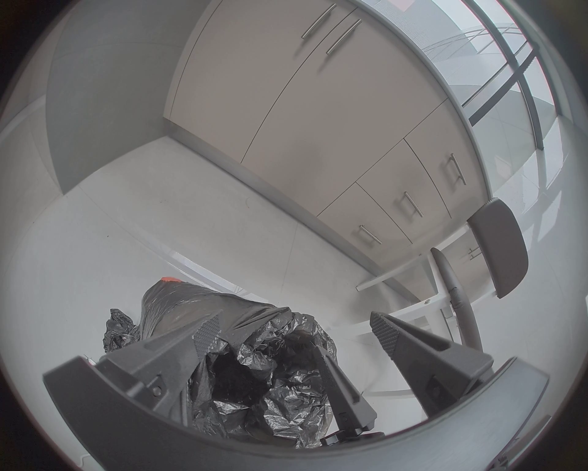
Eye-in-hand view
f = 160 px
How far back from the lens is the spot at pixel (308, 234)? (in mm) Estimated at 720 mm.
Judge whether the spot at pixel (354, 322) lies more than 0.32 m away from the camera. yes
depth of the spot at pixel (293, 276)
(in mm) 562 mm or so.
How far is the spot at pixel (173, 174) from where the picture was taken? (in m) Looks like 0.425 m.
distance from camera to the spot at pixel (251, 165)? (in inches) The depth is 24.1 in.
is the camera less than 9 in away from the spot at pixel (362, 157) no
